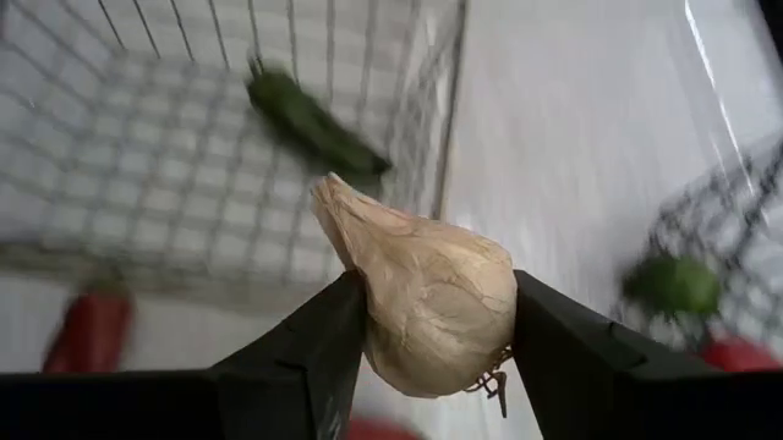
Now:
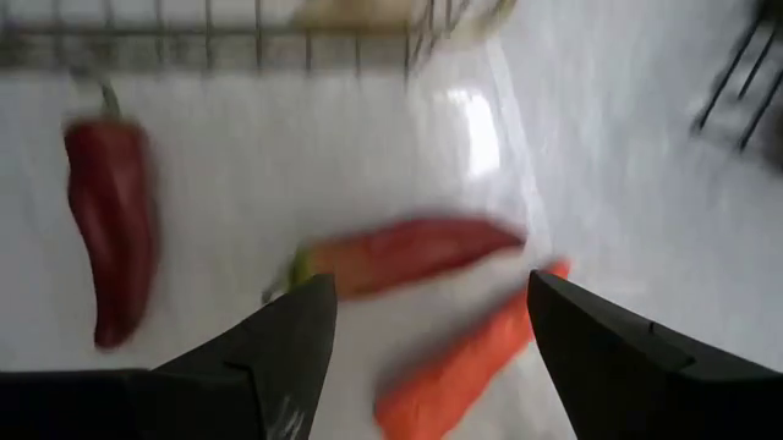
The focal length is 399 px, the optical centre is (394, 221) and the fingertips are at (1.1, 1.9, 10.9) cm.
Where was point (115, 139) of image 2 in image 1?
[108, 310]
